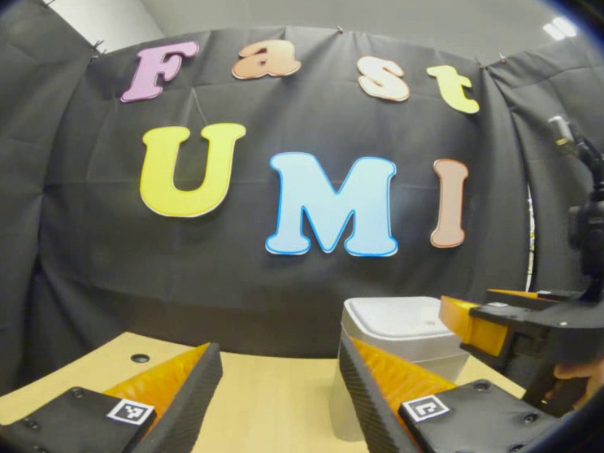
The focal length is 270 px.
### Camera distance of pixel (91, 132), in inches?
28.8 in

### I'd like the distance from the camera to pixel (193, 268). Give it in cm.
73.1 cm

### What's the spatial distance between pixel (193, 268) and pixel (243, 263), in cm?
16.1 cm

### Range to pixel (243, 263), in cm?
74.0 cm

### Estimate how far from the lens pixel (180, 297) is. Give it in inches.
28.6 in

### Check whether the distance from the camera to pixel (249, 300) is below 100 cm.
Yes

